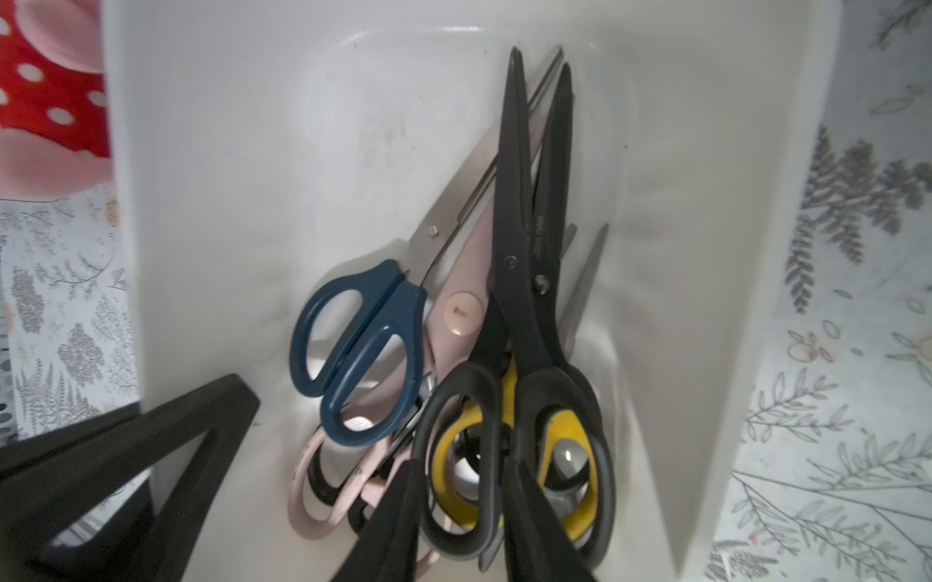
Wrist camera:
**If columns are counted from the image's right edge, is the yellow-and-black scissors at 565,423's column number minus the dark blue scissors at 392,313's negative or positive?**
Negative.

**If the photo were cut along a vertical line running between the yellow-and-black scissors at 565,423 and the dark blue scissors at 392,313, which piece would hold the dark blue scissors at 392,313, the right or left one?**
Left.

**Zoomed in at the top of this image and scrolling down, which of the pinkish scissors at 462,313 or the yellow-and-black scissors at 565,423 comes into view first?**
The pinkish scissors.

